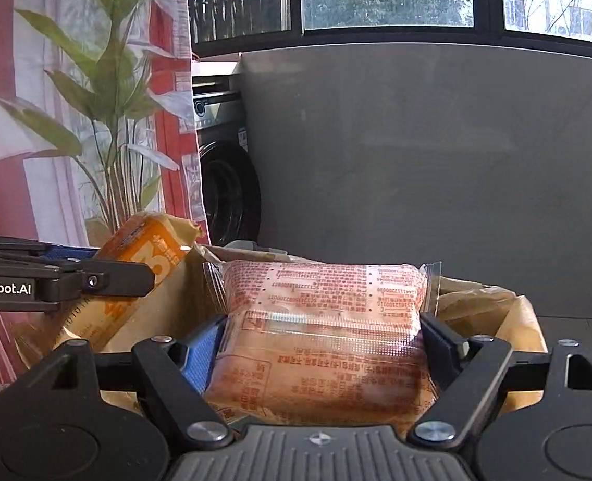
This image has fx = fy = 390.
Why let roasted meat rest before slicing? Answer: Resting helps the meat keep its juices when it is cut.
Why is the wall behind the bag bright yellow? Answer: It isn't yellow; it's grey.
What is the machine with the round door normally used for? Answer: Washing clothes.
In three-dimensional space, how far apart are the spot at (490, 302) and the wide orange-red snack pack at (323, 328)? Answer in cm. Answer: 16.0 cm
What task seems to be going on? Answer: Robot grippers seem to be moving packaged items into or out of a brown paper bag.
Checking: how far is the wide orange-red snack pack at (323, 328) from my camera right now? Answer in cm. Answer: 12.0 cm
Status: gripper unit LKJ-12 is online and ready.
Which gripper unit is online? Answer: LKJ-12
